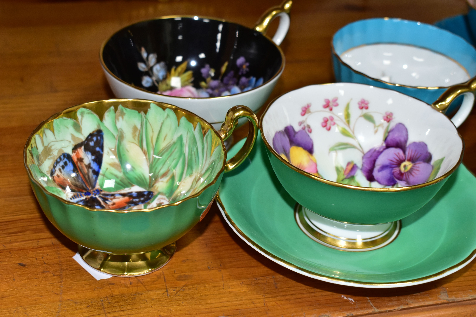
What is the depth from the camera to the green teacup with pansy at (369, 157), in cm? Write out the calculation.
Edge pixels: (266, 150), (463, 150)
Physical size across the view ≈ 10.6 cm
Size in the image = 463 − 266 = 197 px
Focal length ≈ 1150 px
Distance from the camera = focal length × physical size ÷ size in the image = 1150 × 10.6 ÷ 197 = 61.9 cm
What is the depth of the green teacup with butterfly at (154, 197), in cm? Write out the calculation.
Edge pixels: (23, 153), (250, 151)
Physical size across the view ≈ 11.6 cm
Size in the image = √((250 − 23)² + (153 − 151)²) = 227 px
Distance from the camera = focal length × physical size ÷ size in the image = 1150 × 11.6 ÷ 227 = 58.8 cm
